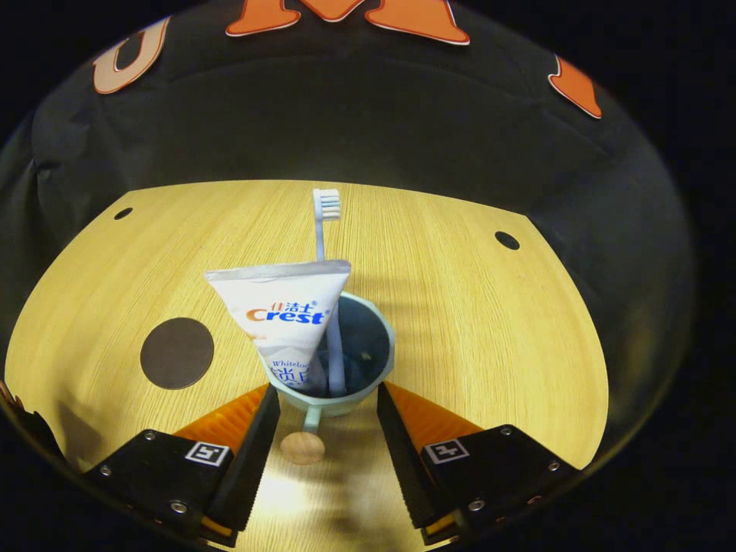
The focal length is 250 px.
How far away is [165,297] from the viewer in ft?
0.694

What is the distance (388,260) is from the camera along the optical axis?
0.312 metres

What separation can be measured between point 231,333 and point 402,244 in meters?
0.250

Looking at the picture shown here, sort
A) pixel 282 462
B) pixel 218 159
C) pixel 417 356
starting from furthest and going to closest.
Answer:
pixel 218 159
pixel 417 356
pixel 282 462

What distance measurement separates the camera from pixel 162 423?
4.62 inches

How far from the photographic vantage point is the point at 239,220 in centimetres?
32.9

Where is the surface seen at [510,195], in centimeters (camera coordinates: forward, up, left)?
(45.4, 19.9, -32.7)

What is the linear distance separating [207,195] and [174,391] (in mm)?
412

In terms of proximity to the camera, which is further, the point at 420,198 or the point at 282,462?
the point at 420,198

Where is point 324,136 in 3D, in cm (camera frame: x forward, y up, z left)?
(38.4, 29.3, 6.6)

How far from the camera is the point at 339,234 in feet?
1.115

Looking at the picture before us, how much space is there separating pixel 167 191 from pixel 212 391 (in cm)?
52.9

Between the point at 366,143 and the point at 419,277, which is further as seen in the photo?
the point at 366,143

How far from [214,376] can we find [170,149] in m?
0.554

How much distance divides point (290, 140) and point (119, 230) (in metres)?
0.397

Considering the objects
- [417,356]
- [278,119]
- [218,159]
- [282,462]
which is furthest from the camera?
[218,159]

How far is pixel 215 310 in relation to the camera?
0.215 m

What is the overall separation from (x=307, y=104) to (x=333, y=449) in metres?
0.522

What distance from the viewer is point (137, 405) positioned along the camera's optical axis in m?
0.118

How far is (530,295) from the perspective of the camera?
0.304 m

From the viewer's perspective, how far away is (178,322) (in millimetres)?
194

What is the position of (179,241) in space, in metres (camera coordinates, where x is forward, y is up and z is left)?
(0.280, 0.061, 0.269)

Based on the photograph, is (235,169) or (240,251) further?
(235,169)
